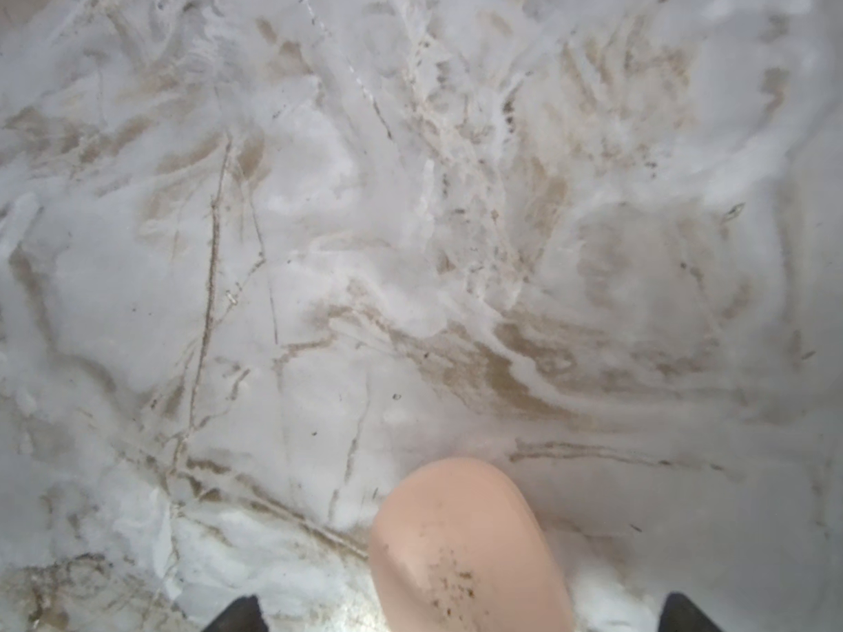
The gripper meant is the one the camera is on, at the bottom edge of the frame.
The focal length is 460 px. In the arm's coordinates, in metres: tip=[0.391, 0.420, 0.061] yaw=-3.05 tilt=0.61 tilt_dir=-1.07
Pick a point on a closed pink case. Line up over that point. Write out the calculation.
Closed pink case: at (467, 599)
Where the gripper would land: (468, 600)
Offset right in the image ~ 0.000 m
Offset up in the image ~ 0.000 m
Image right, in the arm's axes = (cos(yaw), sin(yaw)) = (cos(-3.05), sin(-3.05)) = (-0.996, -0.091)
Image up, in the arm's axes = (-sin(yaw), cos(yaw)) = (0.091, -0.996)
Move = offset right * image right + offset up * image up = 0.000 * (-0.996, -0.091) + 0.000 * (0.091, -0.996) = (0.000, 0.000) m
Target = tip + move = (0.391, 0.420) + (0.000, 0.000) = (0.391, 0.420) m
Distance to move = sqrt(0.000**2 + 0.000**2) = 0.000 m
Lined up already (within 0.02 m)? 0.000 < 0.02, so yes
